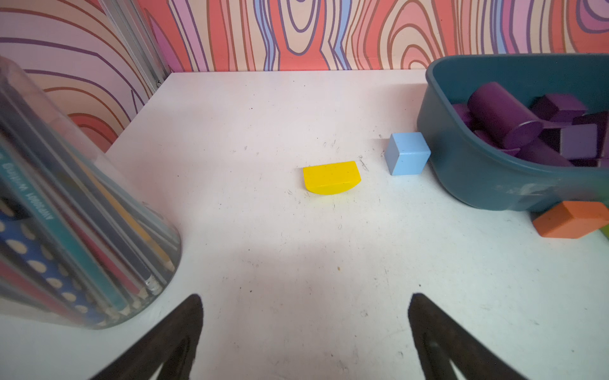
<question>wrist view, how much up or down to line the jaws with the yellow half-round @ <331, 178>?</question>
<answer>4 millimeters up</answer>
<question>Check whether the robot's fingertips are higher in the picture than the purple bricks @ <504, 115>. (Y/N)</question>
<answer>N</answer>
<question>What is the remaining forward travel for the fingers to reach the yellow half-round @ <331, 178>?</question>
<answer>122 millimeters</answer>
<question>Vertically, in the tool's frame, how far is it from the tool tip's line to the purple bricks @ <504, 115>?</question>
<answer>56 millimeters up</answer>
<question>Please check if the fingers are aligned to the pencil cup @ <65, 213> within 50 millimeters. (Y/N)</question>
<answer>N</answer>
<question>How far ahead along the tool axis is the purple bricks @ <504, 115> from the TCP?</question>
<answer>131 millimeters</answer>
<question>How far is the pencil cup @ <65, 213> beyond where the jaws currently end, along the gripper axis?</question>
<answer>23 millimeters</answer>
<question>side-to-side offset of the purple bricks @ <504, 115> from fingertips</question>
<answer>175 millimeters right</answer>
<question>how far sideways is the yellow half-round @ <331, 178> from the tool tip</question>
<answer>25 millimeters right</answer>
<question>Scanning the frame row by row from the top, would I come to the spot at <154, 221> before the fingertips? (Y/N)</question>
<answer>Y</answer>
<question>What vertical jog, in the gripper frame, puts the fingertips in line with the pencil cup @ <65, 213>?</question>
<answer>31 millimeters up</answer>
